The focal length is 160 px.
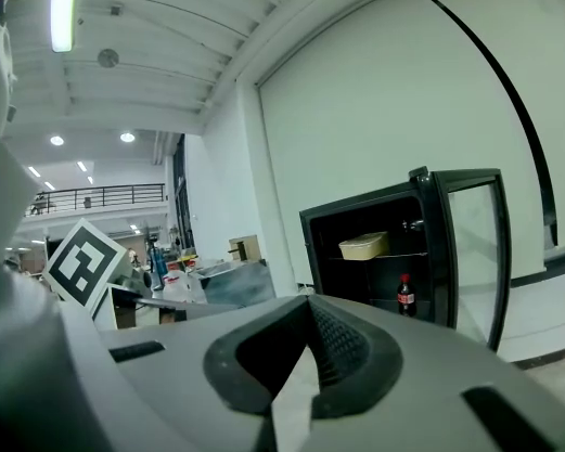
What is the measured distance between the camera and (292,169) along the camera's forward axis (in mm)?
1272

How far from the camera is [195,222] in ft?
9.00

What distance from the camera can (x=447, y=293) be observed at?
20.5 centimetres

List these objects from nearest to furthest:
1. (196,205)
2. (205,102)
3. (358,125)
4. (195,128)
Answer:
(358,125), (205,102), (195,128), (196,205)

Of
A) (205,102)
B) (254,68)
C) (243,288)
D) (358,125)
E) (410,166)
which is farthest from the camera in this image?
(205,102)

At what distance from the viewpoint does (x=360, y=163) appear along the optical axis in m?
0.86

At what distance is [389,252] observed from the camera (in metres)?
0.40

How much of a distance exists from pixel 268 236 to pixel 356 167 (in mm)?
846

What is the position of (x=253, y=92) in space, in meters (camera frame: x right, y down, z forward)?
(-0.355, -1.414, 1.456)

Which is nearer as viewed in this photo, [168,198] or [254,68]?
[254,68]

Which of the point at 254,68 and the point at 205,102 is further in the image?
the point at 205,102

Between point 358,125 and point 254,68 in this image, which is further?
point 254,68

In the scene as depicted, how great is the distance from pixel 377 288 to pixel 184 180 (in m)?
4.87

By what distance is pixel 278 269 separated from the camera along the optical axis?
1351mm

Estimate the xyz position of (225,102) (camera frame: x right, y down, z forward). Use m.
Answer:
(-0.731, -1.460, 1.651)

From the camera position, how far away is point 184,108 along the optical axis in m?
1.97

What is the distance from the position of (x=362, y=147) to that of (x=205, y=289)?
1.28 m

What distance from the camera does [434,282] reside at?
0.23m

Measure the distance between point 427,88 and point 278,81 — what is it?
51.90 inches

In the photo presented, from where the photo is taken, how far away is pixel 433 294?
0.23 m

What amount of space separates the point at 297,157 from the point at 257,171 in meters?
0.37

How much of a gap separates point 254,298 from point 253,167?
3.438 ft

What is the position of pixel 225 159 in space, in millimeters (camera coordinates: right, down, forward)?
(-638, -710, 1688)
